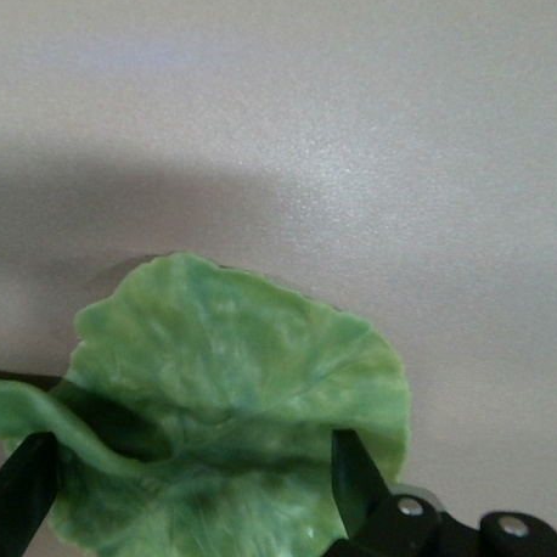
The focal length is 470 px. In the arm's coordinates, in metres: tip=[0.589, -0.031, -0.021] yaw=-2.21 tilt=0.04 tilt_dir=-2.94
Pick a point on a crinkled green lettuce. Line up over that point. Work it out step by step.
Crinkled green lettuce: at (200, 401)
Going straight down, the gripper lands at: (194, 438)
Error right in the picture ≈ 0.003 m
Error up in the picture ≈ 0.023 m
Picture right, in the arm's axes = (cos(yaw), sin(yaw)) = (cos(-2.21), sin(-2.21)) = (-0.597, -0.803)
Picture up, in the arm's axes = (-sin(yaw), cos(yaw)) = (0.803, -0.597)
Move = error right × picture right + error up × picture up = 0.003 × (-0.597, -0.803) + 0.023 × (0.803, -0.597) = (0.017, -0.016) m
Target = tip + move = (0.589, -0.031) + (0.017, -0.016) = (0.606, -0.047) m
Length of the move = √(0.017² + (-0.016)²) = 0.023 m
Already lined up (within 0.02 m)? 0.023 ≥ 0.02, so no
